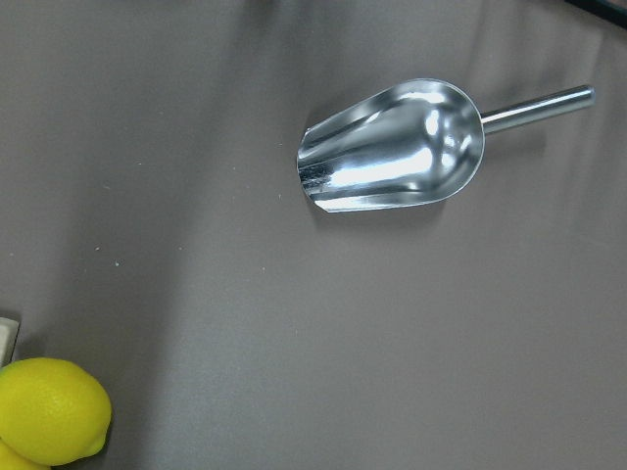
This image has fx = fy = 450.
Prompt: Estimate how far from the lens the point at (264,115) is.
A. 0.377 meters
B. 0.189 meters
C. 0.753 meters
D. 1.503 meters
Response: A

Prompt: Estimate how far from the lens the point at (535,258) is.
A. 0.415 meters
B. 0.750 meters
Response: A

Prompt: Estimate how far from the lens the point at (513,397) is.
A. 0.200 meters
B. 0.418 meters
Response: B

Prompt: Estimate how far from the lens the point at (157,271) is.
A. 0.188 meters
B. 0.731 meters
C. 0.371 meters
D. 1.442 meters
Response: C

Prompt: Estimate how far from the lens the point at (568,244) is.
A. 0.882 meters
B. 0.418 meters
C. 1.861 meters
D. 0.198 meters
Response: B

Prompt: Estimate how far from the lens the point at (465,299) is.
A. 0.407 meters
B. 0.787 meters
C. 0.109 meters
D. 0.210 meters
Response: A

